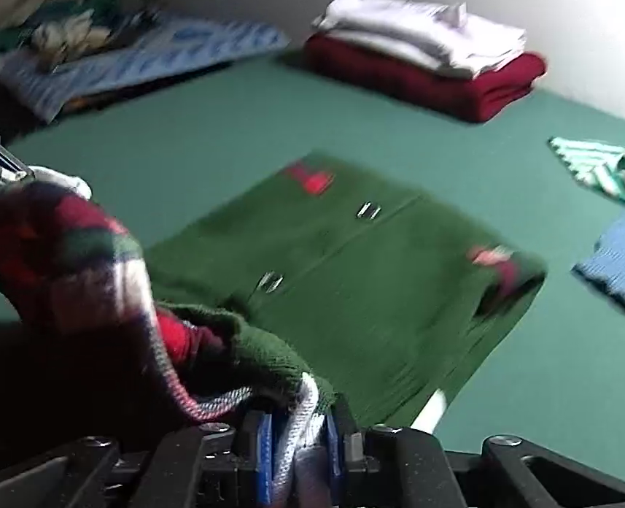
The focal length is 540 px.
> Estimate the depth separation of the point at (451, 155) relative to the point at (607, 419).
25.5 cm, approximately.
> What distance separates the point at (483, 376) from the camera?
Depth: 30.4 cm.
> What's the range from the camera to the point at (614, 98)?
Somewhere near 66.0 cm.
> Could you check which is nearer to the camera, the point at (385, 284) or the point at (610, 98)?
The point at (385, 284), it seems.
